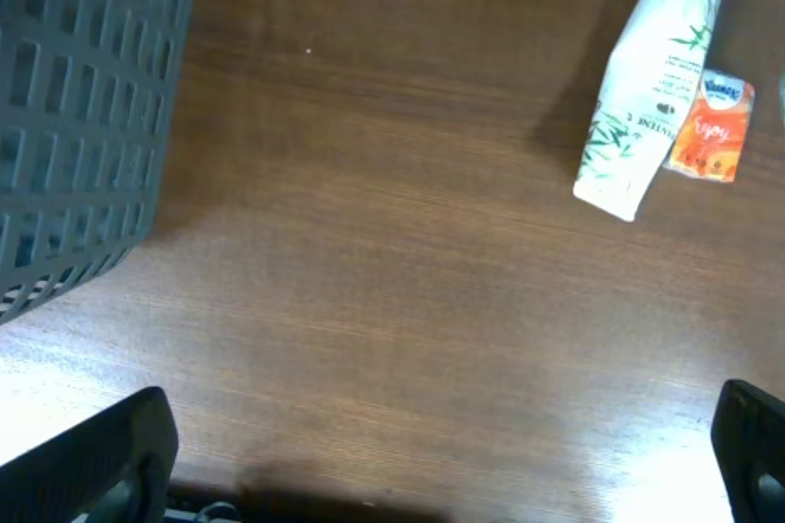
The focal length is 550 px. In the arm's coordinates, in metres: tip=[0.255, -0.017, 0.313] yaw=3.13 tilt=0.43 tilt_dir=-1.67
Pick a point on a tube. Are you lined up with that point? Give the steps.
Tube: pixel (661, 49)
Going straight down, the gripper lands at: (429, 255)
Offset right in the image: about 0.161 m
Offset up in the image: about 0.151 m
Image right, in the arm's axes = (cos(yaw), sin(yaw)) = (cos(3.13), sin(3.13)) = (-1.000, 0.012)
Image up, in the arm's axes = (-sin(yaw), cos(yaw)) = (-0.012, -1.000)
Move = offset right * image right + offset up * image up = 0.161 * (-1.000, 0.012) + 0.151 * (-0.012, -1.000) = (-0.163, -0.149) m
Target = tip + move = (0.255, -0.017) + (-0.163, -0.149) = (0.092, -0.166) m
Distance to move = sqrt((-0.163)^2 + (-0.149)^2) = 0.221 m
Lined up (within 0.02 m)? 0.221 >= 0.02, so no
